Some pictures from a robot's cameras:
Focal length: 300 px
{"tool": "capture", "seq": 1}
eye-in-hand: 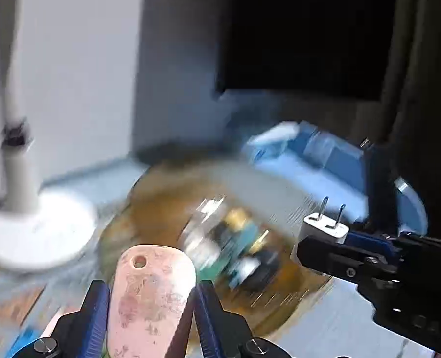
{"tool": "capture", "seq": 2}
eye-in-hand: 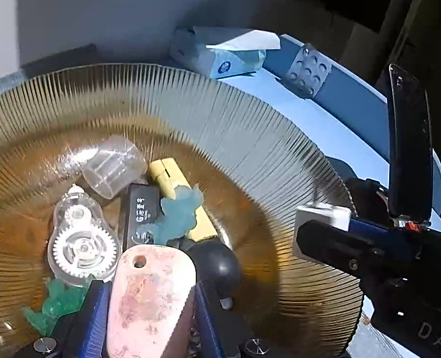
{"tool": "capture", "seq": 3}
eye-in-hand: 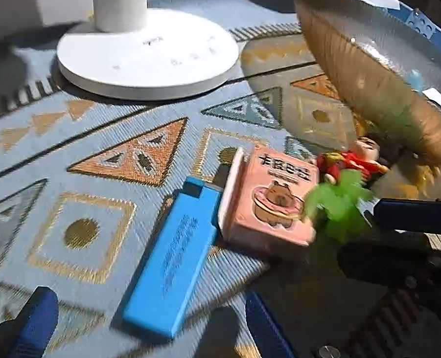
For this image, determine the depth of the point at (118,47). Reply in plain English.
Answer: Estimated at 219 mm.
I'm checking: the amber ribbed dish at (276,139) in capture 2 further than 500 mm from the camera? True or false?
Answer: False
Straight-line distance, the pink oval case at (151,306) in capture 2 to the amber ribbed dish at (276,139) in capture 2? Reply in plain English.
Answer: approx 181 mm
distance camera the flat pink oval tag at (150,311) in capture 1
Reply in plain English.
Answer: I'd say 104 mm.
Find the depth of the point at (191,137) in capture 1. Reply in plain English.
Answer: About 611 mm.
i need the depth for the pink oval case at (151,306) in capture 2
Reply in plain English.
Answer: The camera is 105 mm from the pink oval case at (151,306) in capture 2.
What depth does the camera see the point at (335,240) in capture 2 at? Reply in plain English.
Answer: Roughly 136 mm from the viewpoint.
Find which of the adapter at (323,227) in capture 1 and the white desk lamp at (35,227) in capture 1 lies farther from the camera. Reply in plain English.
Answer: The white desk lamp sits farther back.
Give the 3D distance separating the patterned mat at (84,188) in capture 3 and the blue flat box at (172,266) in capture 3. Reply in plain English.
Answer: Approximately 69 mm.
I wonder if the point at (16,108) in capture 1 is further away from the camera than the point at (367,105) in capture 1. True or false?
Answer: False
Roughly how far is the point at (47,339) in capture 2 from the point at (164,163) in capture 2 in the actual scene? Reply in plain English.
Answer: I get 187 mm.
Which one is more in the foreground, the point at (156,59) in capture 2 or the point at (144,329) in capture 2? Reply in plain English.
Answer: The nearer one is the point at (144,329) in capture 2.
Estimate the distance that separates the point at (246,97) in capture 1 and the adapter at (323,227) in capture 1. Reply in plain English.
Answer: Somewhere around 544 mm.
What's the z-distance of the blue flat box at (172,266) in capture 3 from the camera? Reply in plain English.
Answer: Maybe 122 mm.
